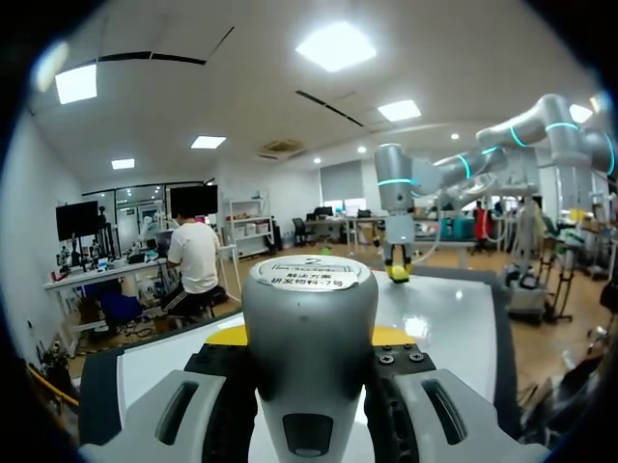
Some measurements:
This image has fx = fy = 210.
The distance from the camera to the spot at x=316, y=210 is 602.2 centimetres.
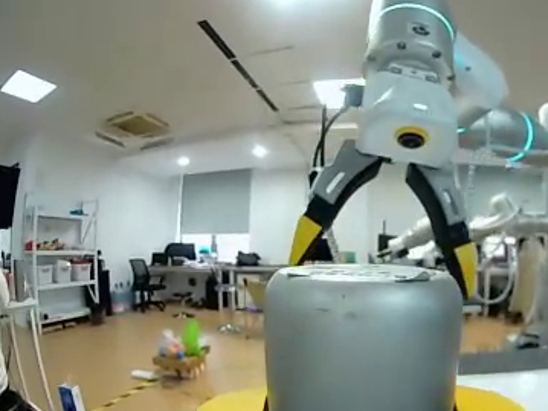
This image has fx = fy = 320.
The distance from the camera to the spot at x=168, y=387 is 208.5 centimetres.
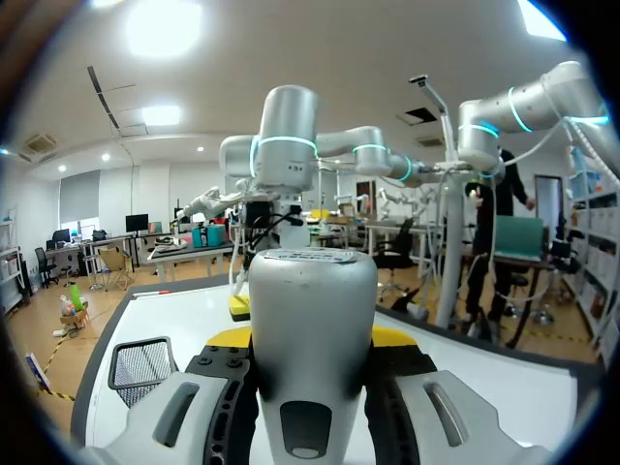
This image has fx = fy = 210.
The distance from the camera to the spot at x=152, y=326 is 32.2 centimetres.
